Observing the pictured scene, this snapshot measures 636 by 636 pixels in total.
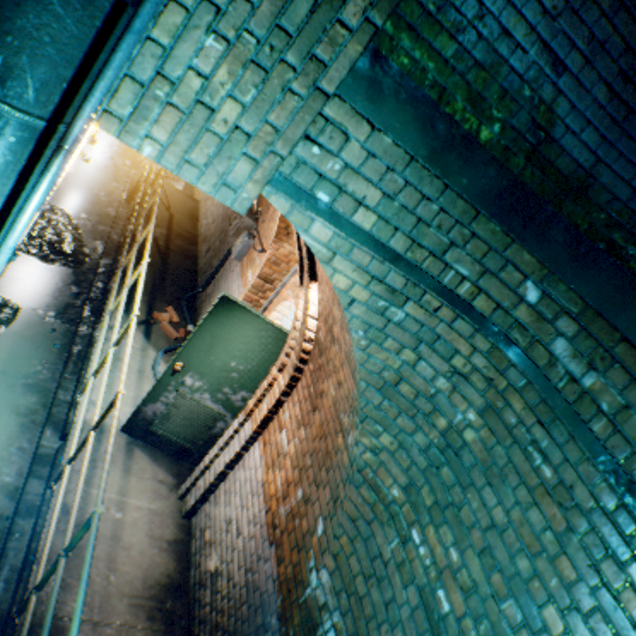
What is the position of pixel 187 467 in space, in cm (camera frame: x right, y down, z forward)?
(-149, 173, 666)

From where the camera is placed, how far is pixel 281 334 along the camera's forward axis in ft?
19.4

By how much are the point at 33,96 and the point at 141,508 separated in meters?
4.90

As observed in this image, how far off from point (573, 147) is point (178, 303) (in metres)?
7.48

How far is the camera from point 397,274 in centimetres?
312

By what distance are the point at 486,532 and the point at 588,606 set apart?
2.21 feet

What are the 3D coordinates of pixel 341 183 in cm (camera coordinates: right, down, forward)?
(13, -69, 276)

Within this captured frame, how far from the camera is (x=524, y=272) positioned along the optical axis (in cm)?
313

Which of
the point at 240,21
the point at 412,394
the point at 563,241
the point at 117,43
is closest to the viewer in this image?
the point at 117,43

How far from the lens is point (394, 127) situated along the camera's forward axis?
2.62 m

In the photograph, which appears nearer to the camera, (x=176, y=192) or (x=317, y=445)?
(x=317, y=445)

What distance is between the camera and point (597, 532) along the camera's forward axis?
8.21 feet

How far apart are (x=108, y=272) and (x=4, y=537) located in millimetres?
5456

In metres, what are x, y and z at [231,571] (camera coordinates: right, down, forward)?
(-0.73, 2.21, 4.99)

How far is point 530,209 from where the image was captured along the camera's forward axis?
296cm

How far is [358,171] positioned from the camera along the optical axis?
2.74m

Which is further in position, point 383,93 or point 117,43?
point 383,93

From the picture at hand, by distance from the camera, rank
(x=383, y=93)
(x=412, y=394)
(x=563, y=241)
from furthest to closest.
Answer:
1. (x=412, y=394)
2. (x=563, y=241)
3. (x=383, y=93)

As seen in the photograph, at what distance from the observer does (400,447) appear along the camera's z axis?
3.61m

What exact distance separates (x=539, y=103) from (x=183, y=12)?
174 cm

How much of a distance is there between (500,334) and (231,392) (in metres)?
3.70

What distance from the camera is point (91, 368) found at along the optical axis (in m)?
6.95

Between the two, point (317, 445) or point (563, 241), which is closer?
point (563, 241)
